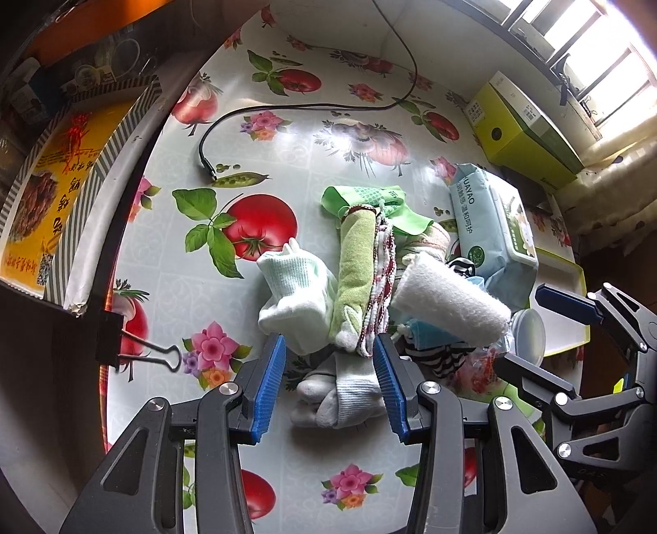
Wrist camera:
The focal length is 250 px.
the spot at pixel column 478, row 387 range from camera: 202 mm
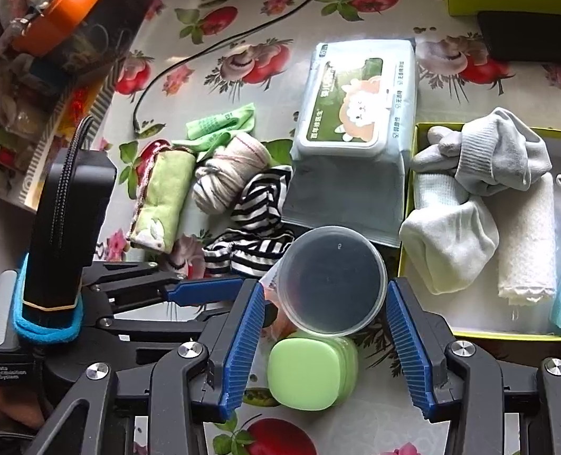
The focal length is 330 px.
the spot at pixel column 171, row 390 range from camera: 70 mm
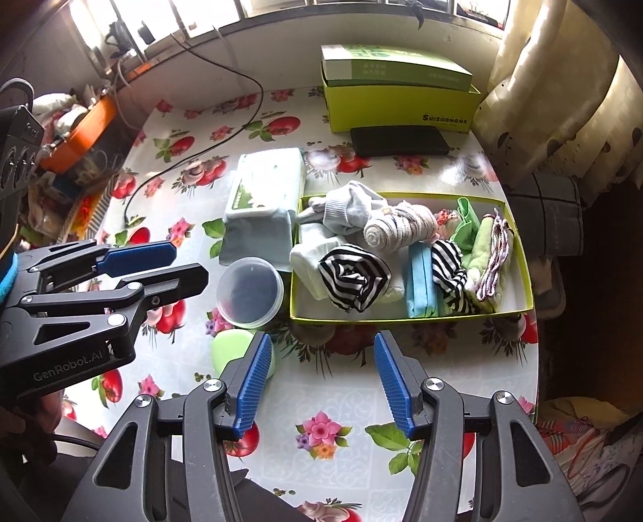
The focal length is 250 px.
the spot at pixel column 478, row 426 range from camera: 61 mm
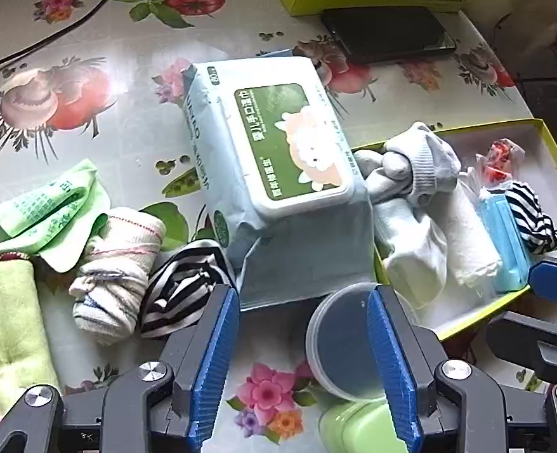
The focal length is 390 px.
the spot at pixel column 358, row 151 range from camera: 281 mm
